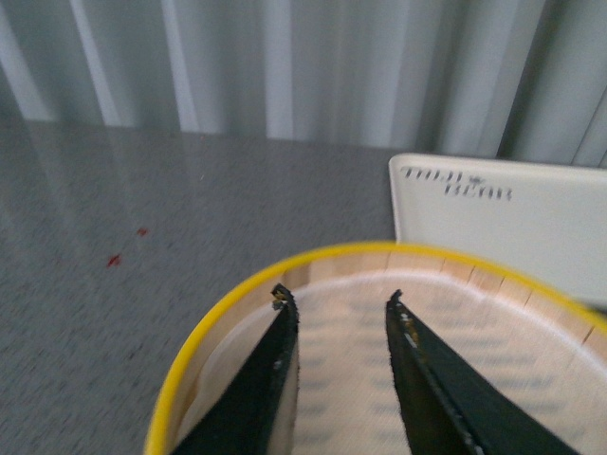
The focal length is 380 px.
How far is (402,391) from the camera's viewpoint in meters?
0.086

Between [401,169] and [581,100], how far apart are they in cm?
25.6

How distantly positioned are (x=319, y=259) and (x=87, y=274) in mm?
208

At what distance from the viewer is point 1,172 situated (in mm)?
491

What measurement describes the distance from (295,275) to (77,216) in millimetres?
291

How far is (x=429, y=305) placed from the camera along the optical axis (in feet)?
0.787

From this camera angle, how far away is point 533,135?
1.795ft

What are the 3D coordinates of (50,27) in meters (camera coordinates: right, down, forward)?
(-0.376, -0.305, 0.558)

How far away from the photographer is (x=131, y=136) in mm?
640

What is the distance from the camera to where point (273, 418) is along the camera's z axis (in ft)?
0.206

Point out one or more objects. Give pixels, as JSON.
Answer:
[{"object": "wooden steamer", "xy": [360, 379]}]

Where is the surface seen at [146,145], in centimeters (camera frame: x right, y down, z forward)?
(-25.3, -14.1, 60.7)

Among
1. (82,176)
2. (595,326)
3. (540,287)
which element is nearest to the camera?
(595,326)

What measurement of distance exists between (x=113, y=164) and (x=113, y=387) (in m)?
0.394

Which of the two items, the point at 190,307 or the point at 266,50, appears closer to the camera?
the point at 190,307

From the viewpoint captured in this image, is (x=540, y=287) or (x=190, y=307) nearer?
(x=540, y=287)

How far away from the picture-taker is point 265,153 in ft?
1.968

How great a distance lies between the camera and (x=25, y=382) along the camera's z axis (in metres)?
0.226
